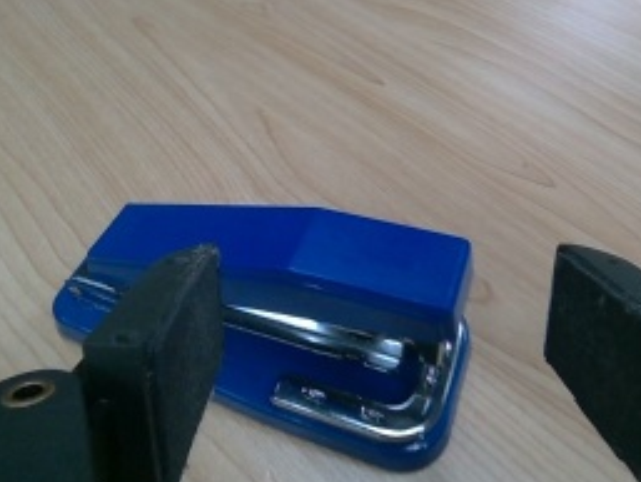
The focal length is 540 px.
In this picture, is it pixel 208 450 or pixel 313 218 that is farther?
pixel 208 450

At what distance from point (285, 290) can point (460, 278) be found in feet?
0.14

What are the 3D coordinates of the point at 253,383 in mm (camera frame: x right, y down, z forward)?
(-20, 42, 161)

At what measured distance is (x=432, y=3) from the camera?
0.32 m

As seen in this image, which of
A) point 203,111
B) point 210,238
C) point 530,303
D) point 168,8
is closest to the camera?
point 210,238

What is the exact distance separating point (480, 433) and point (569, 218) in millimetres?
97

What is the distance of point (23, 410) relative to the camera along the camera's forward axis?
2.48 inches

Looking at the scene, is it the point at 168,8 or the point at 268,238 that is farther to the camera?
the point at 168,8

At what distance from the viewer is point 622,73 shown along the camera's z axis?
0.877ft

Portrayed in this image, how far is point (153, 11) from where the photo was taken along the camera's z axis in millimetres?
323

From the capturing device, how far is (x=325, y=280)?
0.13 metres

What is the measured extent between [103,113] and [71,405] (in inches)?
8.98

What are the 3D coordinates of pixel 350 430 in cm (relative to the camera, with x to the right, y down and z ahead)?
(0.9, 5.3, 15.1)

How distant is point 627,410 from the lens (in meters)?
0.08

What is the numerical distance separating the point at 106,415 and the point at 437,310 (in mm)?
76

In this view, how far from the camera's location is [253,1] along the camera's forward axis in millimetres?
325

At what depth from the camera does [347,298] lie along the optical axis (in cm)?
12.8

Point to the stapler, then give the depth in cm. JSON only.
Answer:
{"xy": [315, 265], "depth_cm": 13.0}
